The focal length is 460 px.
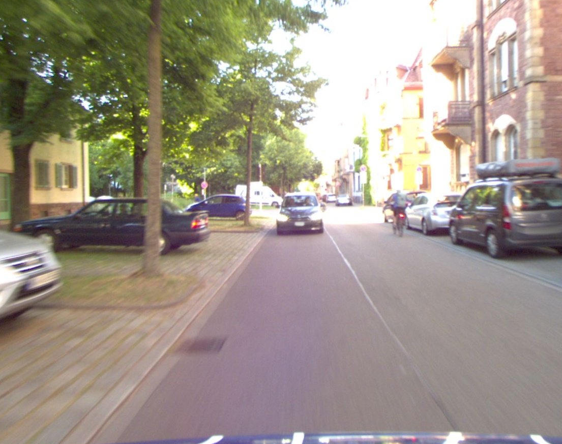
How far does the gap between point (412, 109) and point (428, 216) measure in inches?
1202

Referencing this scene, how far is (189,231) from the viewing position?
453 inches

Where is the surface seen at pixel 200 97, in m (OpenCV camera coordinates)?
(-2.24, -3.54, 13.04)

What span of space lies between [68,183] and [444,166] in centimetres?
2192

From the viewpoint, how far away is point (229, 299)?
7.56m

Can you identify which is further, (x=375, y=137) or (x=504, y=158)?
(x=375, y=137)

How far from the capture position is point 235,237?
693 inches

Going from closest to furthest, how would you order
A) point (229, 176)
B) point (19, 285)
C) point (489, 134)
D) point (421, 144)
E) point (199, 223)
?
point (19, 285), point (199, 223), point (489, 134), point (421, 144), point (229, 176)

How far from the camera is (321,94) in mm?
21038

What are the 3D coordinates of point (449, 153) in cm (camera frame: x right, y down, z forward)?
(900, -362, 2403)

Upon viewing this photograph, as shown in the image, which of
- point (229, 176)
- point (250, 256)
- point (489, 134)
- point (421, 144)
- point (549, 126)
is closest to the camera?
point (250, 256)

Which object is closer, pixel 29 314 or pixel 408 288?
pixel 29 314

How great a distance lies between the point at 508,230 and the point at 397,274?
107 inches

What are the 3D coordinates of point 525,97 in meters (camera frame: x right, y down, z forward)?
(8.85, -4.46, 16.08)

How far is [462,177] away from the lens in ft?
75.2

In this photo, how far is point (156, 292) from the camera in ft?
24.2

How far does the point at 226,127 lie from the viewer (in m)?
18.8

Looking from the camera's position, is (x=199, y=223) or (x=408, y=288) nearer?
(x=408, y=288)

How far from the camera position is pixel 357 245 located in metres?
14.3

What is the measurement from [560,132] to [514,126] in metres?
1.79

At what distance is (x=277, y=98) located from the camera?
1786 cm

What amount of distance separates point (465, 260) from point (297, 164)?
144ft

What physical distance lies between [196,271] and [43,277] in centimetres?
496
